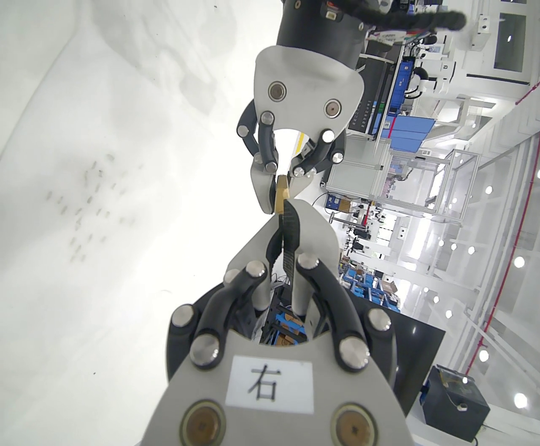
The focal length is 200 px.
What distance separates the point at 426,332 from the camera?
1.935 meters

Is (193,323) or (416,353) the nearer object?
(193,323)

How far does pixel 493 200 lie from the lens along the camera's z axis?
4.669 m

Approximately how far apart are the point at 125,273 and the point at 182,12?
33.6 cm

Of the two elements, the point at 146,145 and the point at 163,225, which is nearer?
the point at 146,145

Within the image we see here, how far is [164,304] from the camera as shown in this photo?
0.328 metres

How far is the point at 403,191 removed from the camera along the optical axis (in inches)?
128.43

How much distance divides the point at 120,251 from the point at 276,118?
0.251m

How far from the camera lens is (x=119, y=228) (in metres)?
0.235

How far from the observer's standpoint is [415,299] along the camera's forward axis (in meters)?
5.514

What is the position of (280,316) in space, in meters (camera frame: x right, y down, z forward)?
(0.067, 1.420, 2.726)

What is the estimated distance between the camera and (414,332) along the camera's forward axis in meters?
1.979

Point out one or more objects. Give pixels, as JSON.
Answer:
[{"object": "brass lock", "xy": [280, 195]}]

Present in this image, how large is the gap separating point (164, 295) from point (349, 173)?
338.9 centimetres

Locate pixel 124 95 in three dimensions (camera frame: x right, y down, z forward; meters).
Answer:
(-0.163, -0.125, 0.203)

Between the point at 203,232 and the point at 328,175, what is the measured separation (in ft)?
11.739

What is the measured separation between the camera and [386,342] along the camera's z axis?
6.7cm
